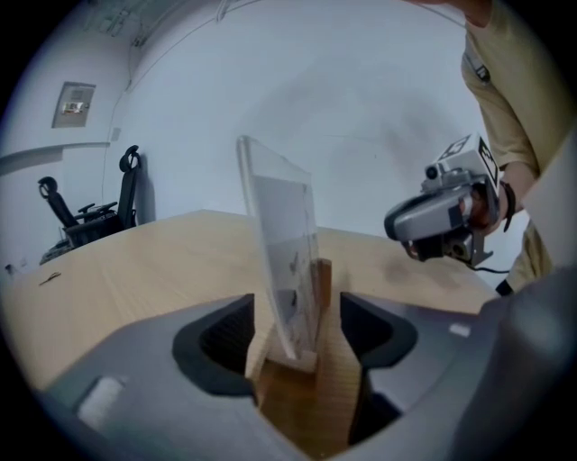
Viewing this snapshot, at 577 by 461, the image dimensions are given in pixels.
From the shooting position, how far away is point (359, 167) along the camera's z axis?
1.220 feet

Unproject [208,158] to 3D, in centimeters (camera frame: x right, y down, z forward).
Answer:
(-36.5, -30.0, 49.0)

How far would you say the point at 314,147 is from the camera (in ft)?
1.278

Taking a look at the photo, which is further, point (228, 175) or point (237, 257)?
point (228, 175)

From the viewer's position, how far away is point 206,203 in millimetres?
549

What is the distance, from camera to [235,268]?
210 mm

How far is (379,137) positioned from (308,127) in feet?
0.728

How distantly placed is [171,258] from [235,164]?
1.329 ft

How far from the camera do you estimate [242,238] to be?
1.061ft

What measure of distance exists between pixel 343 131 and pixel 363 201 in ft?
0.753

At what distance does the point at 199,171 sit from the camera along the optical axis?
51.7 centimetres

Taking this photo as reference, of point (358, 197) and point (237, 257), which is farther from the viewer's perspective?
point (358, 197)

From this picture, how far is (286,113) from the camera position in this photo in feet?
1.242

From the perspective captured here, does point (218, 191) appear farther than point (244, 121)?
Yes

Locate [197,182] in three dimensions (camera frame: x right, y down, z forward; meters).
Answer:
(-0.441, -0.210, 0.533)

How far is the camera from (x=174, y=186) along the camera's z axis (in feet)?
1.909

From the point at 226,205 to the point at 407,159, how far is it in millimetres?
667
